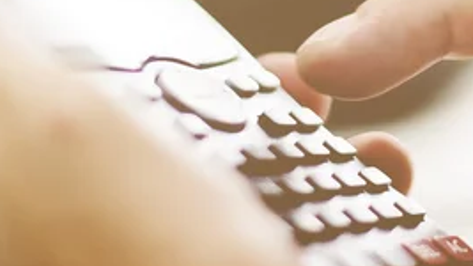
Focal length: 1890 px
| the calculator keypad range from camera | 29.8 cm |
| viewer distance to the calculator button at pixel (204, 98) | 30.3 cm |
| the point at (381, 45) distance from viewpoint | 34.1 cm |
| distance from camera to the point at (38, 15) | 29.2 cm |
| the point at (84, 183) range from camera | 27.4 cm |
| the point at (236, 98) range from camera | 31.0 cm |
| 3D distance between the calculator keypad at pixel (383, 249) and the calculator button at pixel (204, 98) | 3.8 cm |
